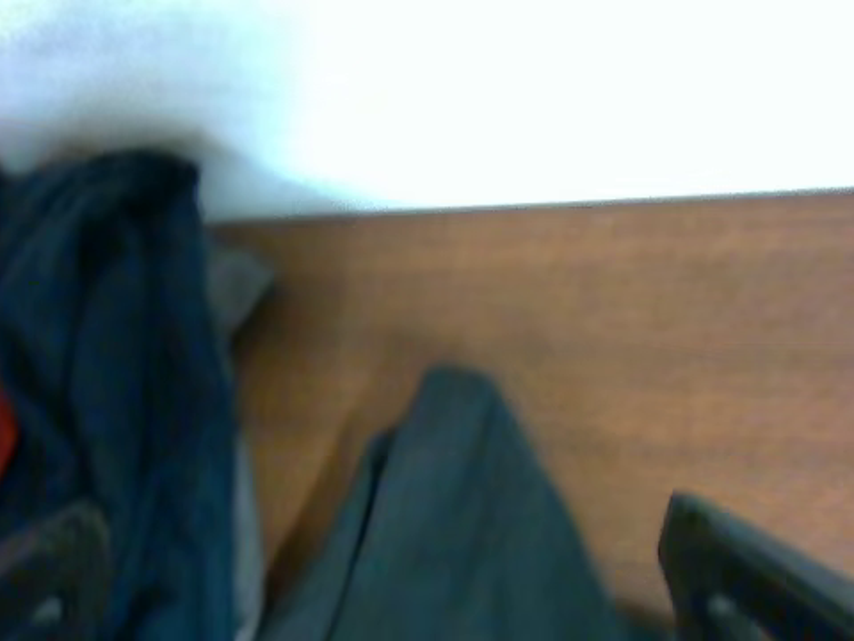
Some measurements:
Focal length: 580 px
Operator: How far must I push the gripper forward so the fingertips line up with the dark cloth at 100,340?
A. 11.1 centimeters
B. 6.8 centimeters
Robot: A.
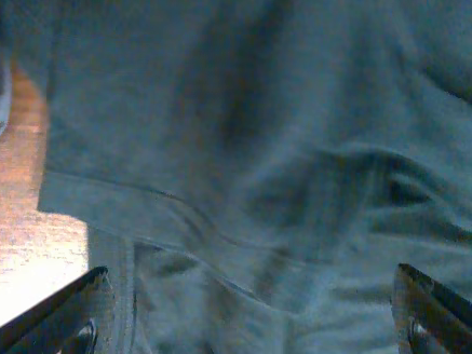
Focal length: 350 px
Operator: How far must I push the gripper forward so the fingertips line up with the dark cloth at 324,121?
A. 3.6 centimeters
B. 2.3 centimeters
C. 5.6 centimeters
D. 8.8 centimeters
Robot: D.
